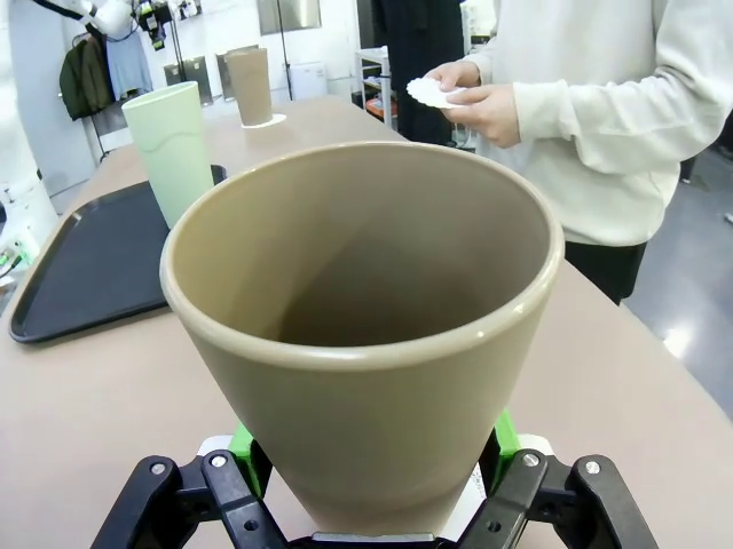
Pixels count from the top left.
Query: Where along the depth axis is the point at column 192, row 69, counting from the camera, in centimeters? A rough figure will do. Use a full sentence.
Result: Measured from the camera, the point at column 192, row 69 is 325 centimeters away.
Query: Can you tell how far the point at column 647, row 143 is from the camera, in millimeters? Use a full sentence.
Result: The point at column 647, row 143 is at a depth of 381 millimeters.
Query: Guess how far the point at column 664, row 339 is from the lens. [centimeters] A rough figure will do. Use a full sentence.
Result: The point at column 664, row 339 is at a depth of 137 centimeters.
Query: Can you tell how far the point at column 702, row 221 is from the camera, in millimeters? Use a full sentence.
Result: Relative to the camera, the point at column 702, row 221 sits at a depth of 2061 millimeters.
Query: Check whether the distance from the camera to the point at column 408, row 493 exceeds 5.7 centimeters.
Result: yep
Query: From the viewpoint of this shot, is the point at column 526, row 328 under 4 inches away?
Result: yep
